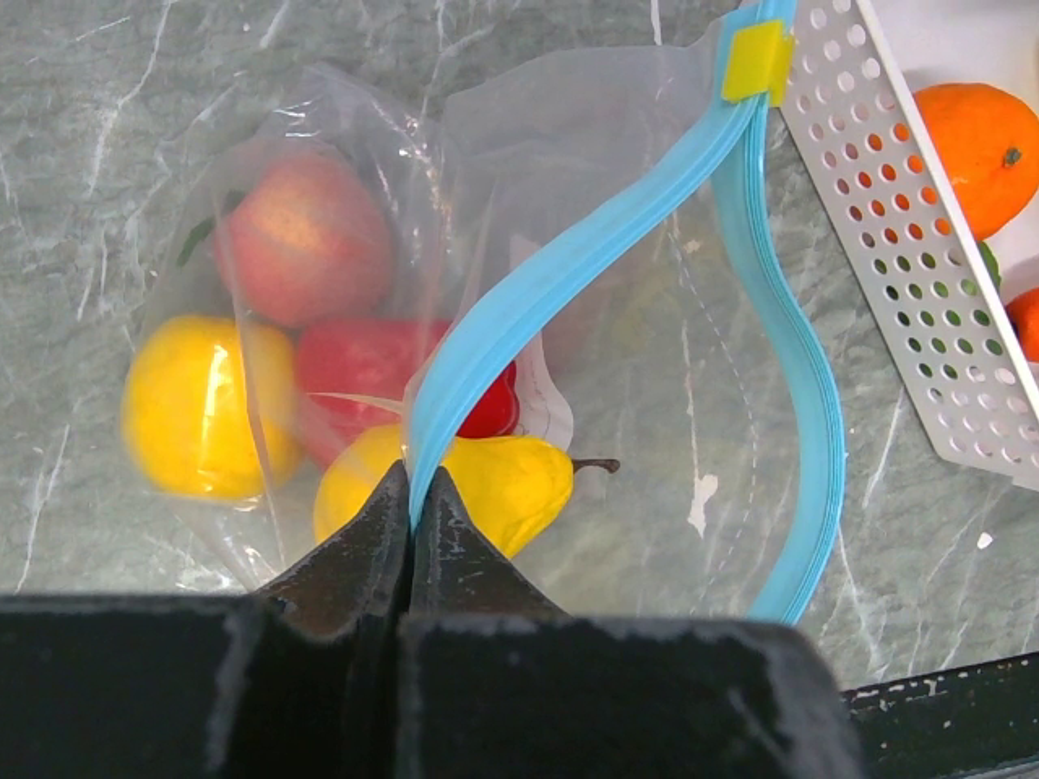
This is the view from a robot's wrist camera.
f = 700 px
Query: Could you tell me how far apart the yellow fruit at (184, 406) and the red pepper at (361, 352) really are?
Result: roughly 6.9 centimeters
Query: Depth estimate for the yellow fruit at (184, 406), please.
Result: roughly 25.8 centimeters
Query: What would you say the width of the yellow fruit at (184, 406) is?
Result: roughly 6.4 centimeters
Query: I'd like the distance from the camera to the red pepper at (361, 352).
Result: roughly 27.8 centimeters
